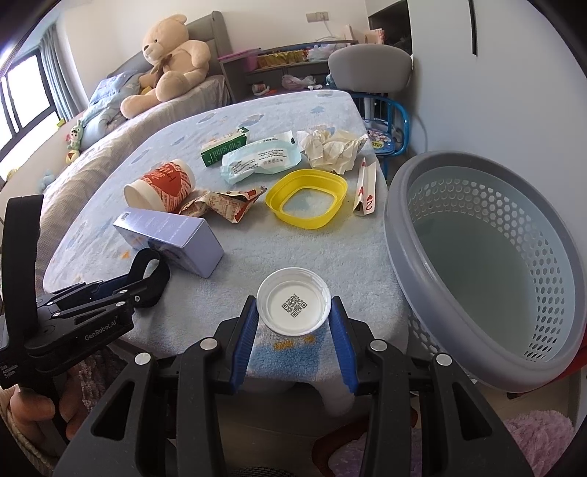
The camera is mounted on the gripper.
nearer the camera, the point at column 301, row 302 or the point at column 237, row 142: The point at column 301, row 302
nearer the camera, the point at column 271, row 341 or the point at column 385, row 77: The point at column 271, row 341
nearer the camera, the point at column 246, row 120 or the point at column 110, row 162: The point at column 246, row 120
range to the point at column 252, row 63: 124 cm
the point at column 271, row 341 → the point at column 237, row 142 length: 29 cm
